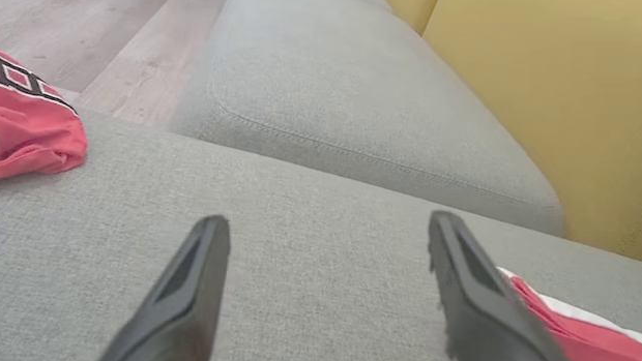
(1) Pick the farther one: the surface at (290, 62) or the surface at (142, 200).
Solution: surface at (290, 62)
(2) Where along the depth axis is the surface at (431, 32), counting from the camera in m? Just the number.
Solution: 1.575
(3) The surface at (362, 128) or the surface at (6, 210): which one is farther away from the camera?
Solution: surface at (362, 128)
